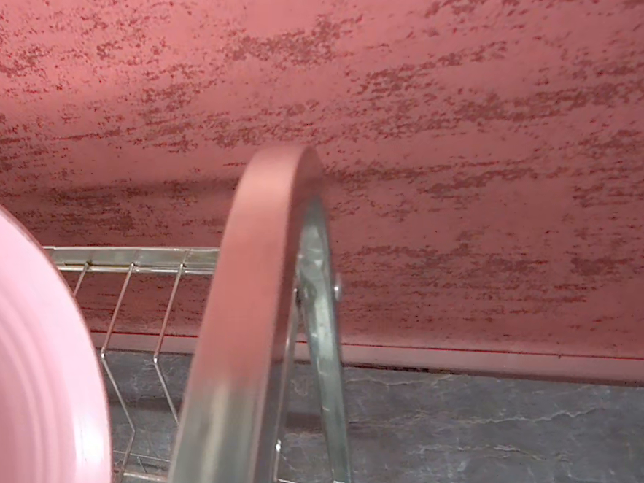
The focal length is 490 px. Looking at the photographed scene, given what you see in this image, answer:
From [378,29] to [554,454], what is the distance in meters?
0.36

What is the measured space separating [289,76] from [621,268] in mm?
296

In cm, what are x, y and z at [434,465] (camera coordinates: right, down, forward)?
(9.3, 18.7, 46.9)

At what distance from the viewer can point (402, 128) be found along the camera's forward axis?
1.205ft

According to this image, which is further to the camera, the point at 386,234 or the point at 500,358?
the point at 500,358

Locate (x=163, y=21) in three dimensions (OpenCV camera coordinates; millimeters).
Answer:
(-100, -129, 306)

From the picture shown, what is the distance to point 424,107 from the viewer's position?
356 mm

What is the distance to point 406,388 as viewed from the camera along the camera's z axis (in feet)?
1.70

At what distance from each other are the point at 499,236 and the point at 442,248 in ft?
0.13

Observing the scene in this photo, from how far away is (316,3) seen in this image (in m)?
0.30

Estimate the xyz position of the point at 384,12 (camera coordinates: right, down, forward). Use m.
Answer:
(0.029, -0.119, 0.312)

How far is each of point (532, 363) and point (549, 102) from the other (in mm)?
263

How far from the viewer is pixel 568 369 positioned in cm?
52.9

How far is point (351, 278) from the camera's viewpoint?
48.4 cm

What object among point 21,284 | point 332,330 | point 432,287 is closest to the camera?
point 21,284

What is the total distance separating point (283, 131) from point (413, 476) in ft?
1.00

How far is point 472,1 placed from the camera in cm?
31.1

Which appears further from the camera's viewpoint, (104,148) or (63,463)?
(104,148)

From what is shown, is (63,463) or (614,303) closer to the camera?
(63,463)

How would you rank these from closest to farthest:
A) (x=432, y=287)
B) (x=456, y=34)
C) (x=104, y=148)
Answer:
1. (x=456, y=34)
2. (x=104, y=148)
3. (x=432, y=287)

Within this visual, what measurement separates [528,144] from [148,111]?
0.25 meters

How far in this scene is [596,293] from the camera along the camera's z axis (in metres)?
0.48

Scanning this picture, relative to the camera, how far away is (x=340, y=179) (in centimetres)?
39.9
